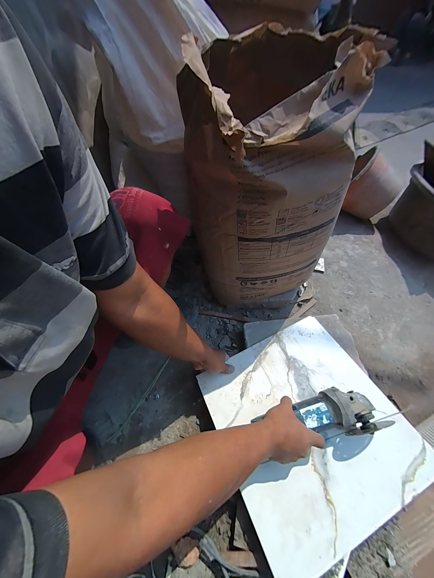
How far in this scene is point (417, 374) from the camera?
0.58 metres

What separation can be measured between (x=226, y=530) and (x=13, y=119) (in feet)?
2.37

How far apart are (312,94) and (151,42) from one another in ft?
1.00

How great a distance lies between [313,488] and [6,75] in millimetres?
686

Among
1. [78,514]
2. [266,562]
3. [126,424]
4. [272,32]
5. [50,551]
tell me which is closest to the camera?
[50,551]

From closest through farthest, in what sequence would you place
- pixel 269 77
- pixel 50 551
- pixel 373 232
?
pixel 50 551, pixel 269 77, pixel 373 232

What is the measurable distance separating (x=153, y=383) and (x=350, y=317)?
67.9 centimetres

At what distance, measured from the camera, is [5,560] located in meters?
0.12

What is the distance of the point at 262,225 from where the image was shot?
0.39m

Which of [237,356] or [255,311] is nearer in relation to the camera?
[237,356]

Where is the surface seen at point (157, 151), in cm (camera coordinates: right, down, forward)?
(-13.9, -32.3, 46.3)

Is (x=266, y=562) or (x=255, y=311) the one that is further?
(x=255, y=311)

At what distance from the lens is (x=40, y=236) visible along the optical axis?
0.550 feet

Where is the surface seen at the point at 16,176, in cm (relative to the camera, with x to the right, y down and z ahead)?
(-14.2, -8.0, 13.9)

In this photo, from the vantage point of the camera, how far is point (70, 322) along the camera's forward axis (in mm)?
212

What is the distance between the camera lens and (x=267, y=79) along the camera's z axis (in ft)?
1.08

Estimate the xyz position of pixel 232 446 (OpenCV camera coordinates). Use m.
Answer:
(0.023, 0.235, 0.295)

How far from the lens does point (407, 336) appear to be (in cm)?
65.5

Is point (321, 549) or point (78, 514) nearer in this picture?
point (78, 514)

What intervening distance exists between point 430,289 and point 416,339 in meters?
0.26

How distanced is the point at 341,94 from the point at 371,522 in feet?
2.36

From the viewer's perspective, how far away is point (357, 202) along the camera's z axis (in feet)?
2.75

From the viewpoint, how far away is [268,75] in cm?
32.5
